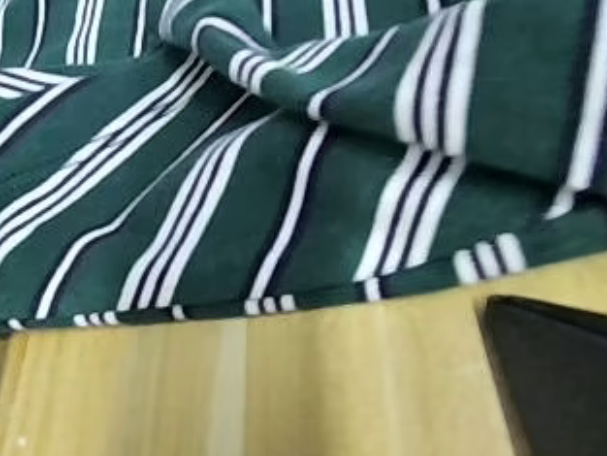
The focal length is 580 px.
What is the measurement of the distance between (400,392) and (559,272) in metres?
0.032

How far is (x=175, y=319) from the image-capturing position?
0.113 m

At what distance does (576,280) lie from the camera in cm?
10.4

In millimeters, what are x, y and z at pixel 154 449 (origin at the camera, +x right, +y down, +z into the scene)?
(-27, 40, 102)

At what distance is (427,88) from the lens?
0.105 m

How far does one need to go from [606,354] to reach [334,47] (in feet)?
0.246

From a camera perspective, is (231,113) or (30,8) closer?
(231,113)

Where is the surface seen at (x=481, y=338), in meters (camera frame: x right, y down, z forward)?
(0.028, 0.018, 0.101)

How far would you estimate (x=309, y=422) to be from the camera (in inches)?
3.92

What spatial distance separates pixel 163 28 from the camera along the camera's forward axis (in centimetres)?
14.4

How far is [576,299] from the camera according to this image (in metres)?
0.102

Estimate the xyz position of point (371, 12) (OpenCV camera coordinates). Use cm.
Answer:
(1.4, -4.8, 13.6)

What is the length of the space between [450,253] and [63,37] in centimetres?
12.8

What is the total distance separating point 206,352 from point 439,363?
41 mm

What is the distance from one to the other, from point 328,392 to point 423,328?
0.063 feet

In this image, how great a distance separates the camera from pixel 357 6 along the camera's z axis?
0.453ft

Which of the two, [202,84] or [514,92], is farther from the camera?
[202,84]

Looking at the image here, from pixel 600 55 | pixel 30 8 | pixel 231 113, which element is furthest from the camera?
pixel 30 8

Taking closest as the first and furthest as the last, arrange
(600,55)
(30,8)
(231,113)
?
(600,55), (231,113), (30,8)

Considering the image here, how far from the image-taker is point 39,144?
0.416 ft

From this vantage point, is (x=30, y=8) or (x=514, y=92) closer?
(x=514, y=92)

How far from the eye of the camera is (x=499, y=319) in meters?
0.099
